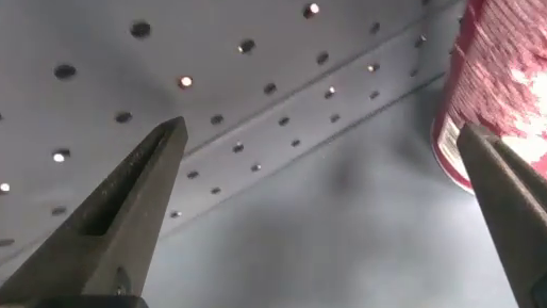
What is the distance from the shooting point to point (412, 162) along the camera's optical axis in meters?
0.178

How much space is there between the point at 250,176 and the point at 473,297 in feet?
0.399

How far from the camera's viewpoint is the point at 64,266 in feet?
0.237

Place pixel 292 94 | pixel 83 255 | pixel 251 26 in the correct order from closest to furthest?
pixel 83 255, pixel 251 26, pixel 292 94

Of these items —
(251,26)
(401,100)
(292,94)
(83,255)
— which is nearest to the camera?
(83,255)

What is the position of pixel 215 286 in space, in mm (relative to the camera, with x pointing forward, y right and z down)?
(175, -29, 66)

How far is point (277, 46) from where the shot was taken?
0.129 m

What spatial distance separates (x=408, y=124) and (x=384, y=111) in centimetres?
1.5

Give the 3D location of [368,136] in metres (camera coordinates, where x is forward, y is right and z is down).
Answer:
(0.189, 0.053, -0.009)

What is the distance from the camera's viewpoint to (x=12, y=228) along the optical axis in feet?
0.467

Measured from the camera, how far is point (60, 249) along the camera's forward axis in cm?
7.6

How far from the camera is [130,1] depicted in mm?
95

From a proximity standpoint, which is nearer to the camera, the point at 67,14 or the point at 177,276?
the point at 67,14

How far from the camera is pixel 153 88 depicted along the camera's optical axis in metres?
0.120

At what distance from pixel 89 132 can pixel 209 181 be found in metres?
0.066

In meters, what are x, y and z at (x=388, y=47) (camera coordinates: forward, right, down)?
(0.157, 0.054, -0.049)

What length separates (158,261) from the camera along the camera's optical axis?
0.189 m

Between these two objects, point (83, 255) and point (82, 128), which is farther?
point (82, 128)

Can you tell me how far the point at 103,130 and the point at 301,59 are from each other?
0.257 feet

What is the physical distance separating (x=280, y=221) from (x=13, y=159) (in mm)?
114

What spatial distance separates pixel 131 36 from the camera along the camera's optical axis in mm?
102

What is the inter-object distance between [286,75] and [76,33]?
0.075m

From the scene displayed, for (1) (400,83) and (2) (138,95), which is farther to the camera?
(1) (400,83)
